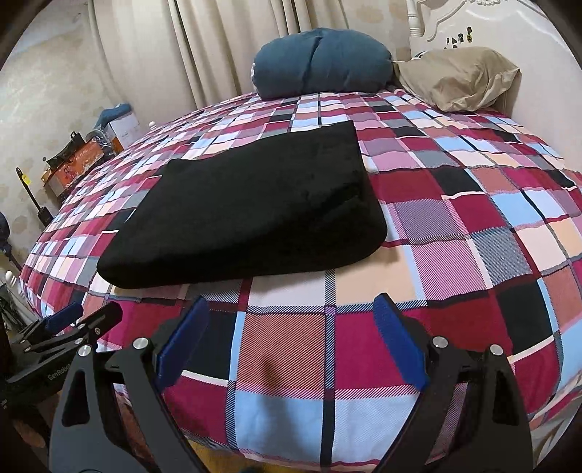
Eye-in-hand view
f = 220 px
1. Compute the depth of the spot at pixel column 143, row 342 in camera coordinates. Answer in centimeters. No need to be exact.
6 centimeters
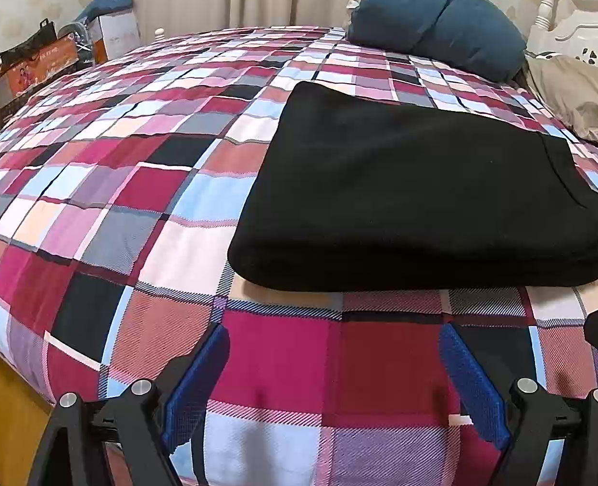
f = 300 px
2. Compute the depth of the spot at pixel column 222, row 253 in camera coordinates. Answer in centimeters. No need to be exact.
20 centimeters
